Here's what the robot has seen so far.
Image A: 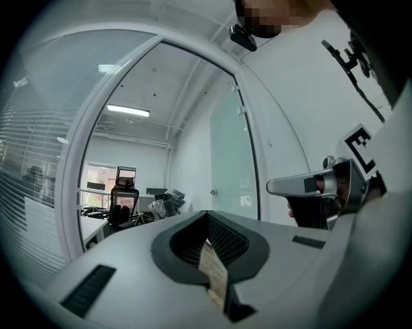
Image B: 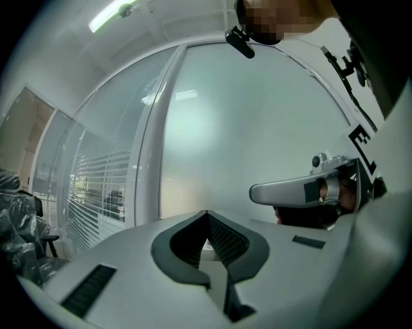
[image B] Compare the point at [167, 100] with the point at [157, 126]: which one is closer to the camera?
The point at [157, 126].
